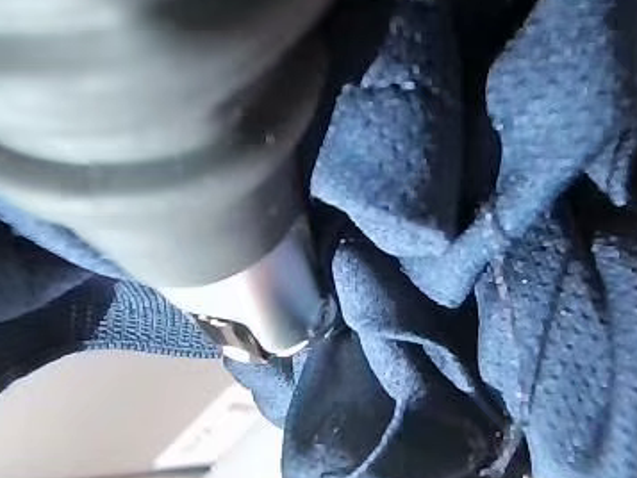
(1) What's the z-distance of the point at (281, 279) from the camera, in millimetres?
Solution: 78 mm
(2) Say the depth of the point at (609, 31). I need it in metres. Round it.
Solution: 0.06 m
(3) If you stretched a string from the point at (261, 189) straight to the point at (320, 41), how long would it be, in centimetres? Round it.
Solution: 2 cm
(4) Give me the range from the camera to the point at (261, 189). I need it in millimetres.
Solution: 71 mm
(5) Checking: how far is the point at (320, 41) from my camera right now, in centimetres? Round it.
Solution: 7 cm
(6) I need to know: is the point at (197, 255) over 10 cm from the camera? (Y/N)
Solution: N
